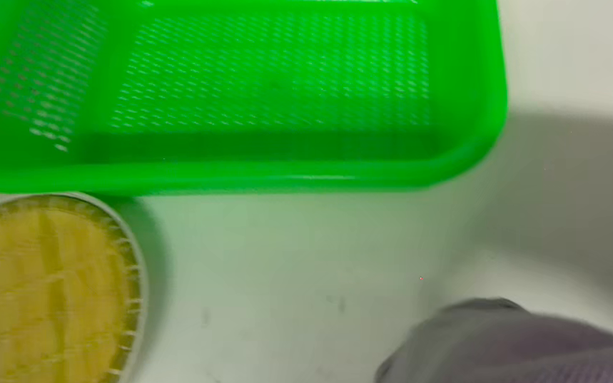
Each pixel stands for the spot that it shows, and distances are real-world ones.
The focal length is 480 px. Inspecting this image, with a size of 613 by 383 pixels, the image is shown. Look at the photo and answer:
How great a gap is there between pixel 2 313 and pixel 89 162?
4.65 inches

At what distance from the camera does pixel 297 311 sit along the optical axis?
0.369 m

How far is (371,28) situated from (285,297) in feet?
0.820

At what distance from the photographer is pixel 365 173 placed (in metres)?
0.301

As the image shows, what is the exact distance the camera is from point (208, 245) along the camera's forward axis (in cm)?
40.5

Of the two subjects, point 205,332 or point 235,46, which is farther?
point 235,46

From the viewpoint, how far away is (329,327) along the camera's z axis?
359 millimetres

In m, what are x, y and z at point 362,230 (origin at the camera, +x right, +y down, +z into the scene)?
(0.047, 0.028, 0.383)

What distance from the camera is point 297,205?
1.320ft

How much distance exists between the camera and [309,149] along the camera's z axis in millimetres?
420

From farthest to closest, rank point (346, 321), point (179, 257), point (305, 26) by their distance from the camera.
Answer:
point (305, 26), point (179, 257), point (346, 321)

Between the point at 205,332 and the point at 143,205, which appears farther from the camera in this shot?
the point at 143,205

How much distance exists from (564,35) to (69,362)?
47.2 cm

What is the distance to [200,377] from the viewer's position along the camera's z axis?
0.366 metres

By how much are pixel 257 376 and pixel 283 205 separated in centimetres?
12.1

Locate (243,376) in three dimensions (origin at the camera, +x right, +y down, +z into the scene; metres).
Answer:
(-0.038, 0.119, 0.359)

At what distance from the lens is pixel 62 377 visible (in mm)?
371

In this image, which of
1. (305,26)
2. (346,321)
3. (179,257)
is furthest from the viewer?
(305,26)

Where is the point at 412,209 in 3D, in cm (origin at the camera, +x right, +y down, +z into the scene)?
(8.7, 1.4, 38.0)

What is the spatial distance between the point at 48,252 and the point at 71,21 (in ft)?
0.596

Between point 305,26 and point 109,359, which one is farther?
point 305,26

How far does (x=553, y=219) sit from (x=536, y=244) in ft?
0.083

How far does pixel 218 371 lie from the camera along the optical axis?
0.365m
